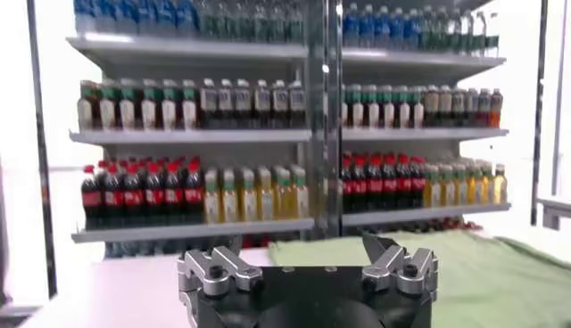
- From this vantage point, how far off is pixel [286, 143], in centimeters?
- 148.6cm
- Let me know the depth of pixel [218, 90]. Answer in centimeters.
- 113.7cm
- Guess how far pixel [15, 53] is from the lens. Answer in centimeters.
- 148.9cm
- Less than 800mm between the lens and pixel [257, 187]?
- no
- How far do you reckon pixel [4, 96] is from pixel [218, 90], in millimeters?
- 1248mm
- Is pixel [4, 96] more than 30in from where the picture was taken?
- yes
